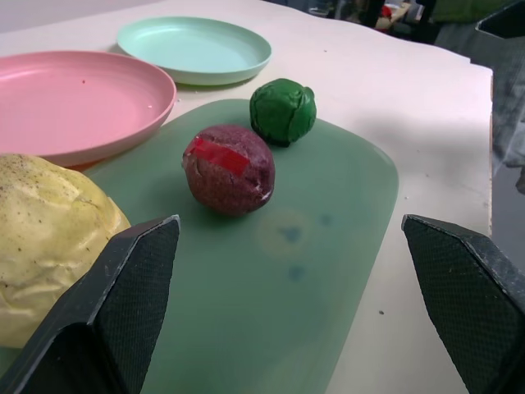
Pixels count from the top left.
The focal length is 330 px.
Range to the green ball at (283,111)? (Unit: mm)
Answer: 256
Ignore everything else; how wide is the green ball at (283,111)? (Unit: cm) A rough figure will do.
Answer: 5
